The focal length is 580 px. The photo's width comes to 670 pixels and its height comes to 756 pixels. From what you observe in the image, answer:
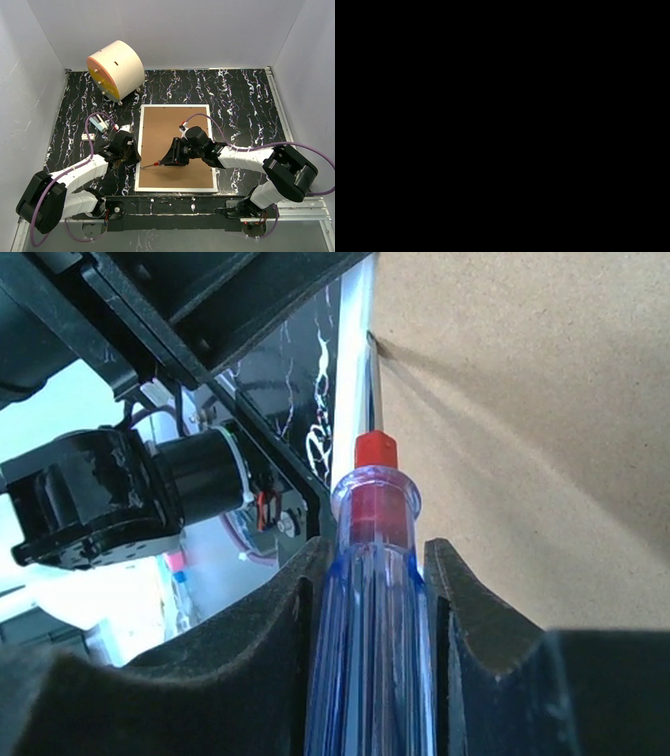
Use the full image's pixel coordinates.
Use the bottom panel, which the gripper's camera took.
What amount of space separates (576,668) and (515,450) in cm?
15.6

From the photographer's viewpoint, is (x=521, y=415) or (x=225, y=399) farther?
(x=225, y=399)

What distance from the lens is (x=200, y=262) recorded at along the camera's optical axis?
193 mm

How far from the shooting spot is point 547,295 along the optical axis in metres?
0.151

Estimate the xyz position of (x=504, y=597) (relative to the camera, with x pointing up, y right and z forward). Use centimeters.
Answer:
(-3.5, 6.4, 21.2)

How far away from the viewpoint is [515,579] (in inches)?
7.99

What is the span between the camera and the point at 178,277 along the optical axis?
0.637ft

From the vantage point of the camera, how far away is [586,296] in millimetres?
140

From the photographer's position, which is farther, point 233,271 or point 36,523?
point 36,523

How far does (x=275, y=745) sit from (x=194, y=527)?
664mm

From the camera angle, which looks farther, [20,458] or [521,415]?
[20,458]

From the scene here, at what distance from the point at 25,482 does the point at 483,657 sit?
35.9 centimetres

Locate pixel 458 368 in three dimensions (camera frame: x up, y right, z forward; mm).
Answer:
(46, 43, 193)

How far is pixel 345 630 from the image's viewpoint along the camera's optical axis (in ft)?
0.380

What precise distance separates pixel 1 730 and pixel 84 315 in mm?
172

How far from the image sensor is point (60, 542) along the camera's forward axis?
0.361 meters

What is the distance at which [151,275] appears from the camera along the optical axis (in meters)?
0.192
